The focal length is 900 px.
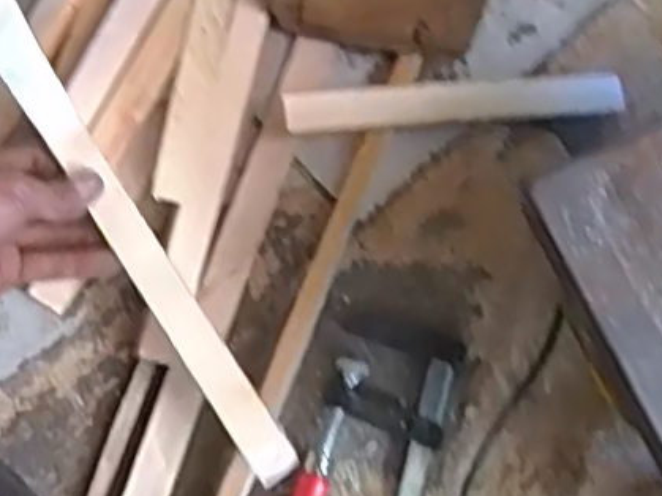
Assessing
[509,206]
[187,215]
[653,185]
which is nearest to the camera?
[653,185]

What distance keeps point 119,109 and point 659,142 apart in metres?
0.33

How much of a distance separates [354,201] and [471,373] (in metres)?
0.14

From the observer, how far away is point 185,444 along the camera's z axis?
0.57 m

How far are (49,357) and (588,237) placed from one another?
0.36 metres

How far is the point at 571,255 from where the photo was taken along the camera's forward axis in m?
0.39

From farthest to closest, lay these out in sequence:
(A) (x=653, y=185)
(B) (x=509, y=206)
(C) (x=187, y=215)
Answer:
(B) (x=509, y=206) > (C) (x=187, y=215) > (A) (x=653, y=185)

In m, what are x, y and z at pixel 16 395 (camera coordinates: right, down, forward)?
(-0.202, 0.094, 0.576)

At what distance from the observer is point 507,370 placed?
2.025ft

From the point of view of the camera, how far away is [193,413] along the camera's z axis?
0.58 meters

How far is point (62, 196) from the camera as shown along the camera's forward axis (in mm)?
502

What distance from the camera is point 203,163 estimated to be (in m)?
0.59

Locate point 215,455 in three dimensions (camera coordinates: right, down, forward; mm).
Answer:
(-74, 129, 581)

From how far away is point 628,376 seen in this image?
38.4 cm

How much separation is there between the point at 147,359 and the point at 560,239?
11.42 inches

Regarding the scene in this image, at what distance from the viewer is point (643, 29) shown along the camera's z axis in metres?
0.70

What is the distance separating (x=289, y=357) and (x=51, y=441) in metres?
0.16

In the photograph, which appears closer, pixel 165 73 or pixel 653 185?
pixel 653 185

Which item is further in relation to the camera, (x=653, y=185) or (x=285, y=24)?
(x=285, y=24)

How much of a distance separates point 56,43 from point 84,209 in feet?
0.51

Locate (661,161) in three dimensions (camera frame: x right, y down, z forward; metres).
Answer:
(0.144, -0.039, 0.404)

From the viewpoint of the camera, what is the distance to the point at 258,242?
603 mm

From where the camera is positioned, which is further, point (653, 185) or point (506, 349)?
point (506, 349)
